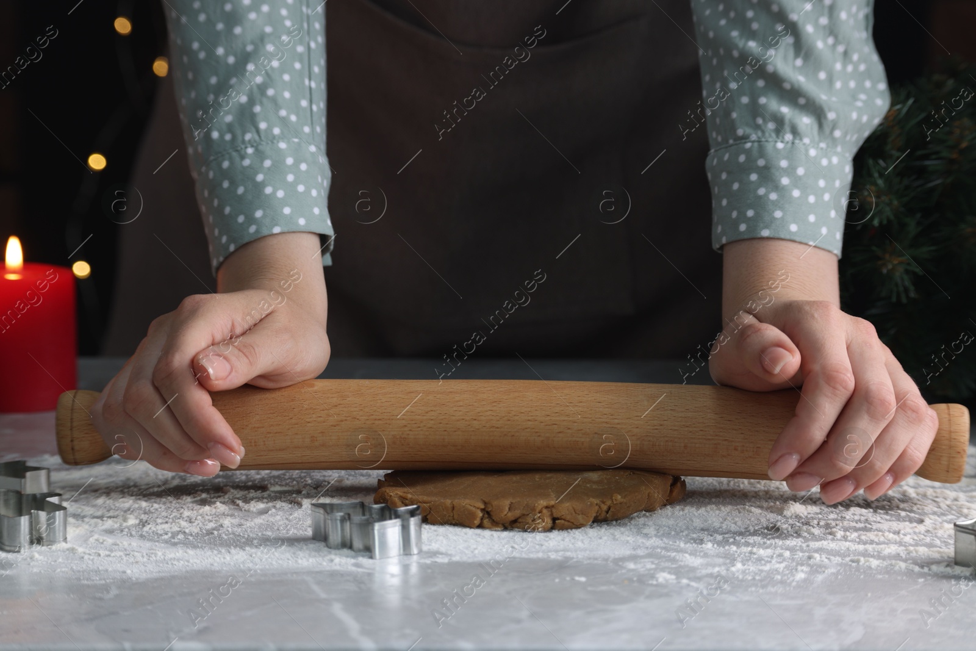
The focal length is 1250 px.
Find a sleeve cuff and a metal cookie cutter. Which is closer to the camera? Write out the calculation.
Sleeve cuff: at (778, 193), depth ≈ 76.1 cm
Metal cookie cutter: at (367, 527), depth ≈ 63.5 cm
Depths: 63.5 < 76.1
Answer: metal cookie cutter
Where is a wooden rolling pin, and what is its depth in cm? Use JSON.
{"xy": [507, 428], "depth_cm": 70.8}
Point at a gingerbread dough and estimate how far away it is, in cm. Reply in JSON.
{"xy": [529, 496], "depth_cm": 68.2}
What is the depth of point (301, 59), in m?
0.805
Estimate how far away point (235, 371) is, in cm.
68.2
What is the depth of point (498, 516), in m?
0.671
